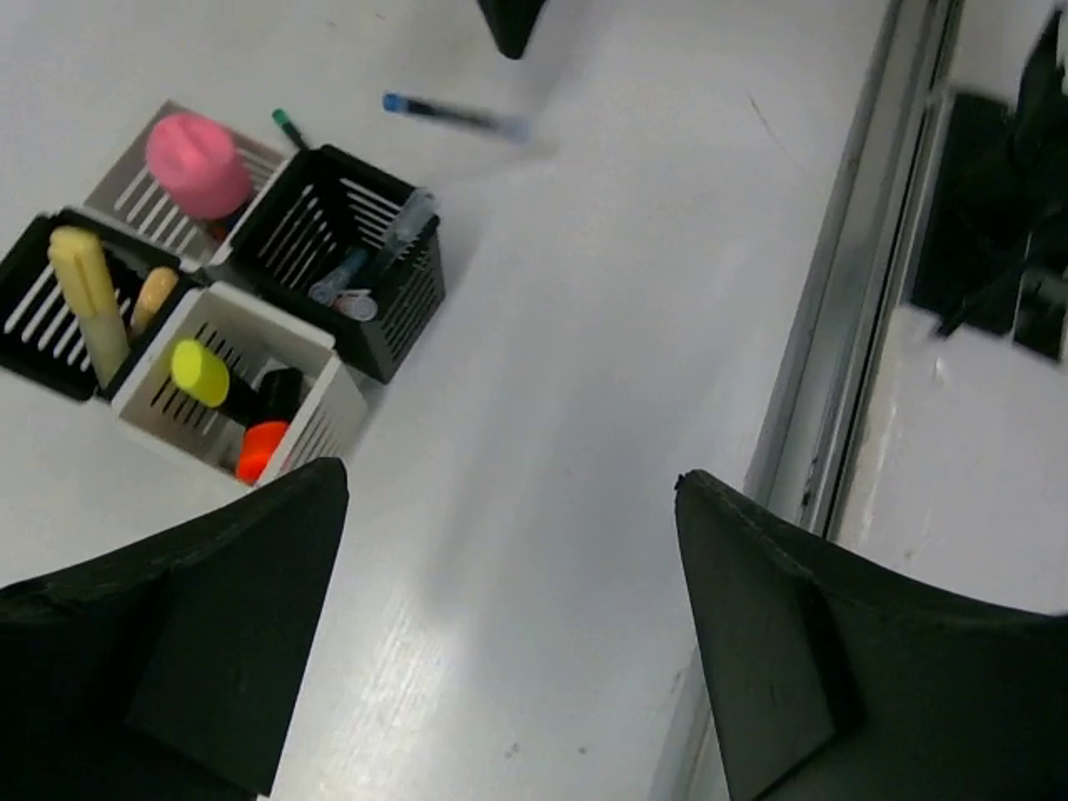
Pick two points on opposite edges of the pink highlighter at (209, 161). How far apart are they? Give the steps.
Real size ≈ 4.4 cm
Edges: (171, 200), (233, 138)
Size in pixels = √((233 - 171)² + (200 - 138)²) = 88 px
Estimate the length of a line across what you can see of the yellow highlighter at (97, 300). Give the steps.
Real size ≈ 2.3 cm
Edges: (72, 310), (114, 295)
Size in pixels = √((114 - 72)² + (310 - 295)²) = 45 px
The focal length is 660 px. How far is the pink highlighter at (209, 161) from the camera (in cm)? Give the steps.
Depth = focal length × real size / size in pixels = 660 × 4.4 / 88 = 33.0 cm
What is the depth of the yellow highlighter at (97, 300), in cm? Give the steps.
Depth = focal length × real size / size in pixels = 660 × 2.3 / 45 = 33.7 cm
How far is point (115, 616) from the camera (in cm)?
7.0
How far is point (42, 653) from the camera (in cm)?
5.9
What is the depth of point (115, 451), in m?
0.401
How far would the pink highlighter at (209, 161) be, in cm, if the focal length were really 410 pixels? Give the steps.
Depth = focal length × real size / size in pixels = 410 × 4.4 / 88 = 20.5 cm
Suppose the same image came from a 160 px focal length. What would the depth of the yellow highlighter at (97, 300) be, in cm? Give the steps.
Depth = focal length × real size / size in pixels = 160 × 2.3 / 45 = 8.2 cm
